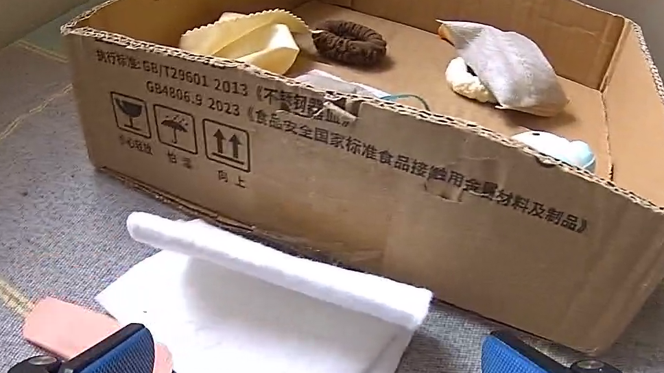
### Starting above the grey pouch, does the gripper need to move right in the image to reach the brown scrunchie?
no

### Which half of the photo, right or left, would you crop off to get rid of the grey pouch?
right

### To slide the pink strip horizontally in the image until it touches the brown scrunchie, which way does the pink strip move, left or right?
right

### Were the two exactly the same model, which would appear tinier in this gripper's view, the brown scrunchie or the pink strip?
the brown scrunchie

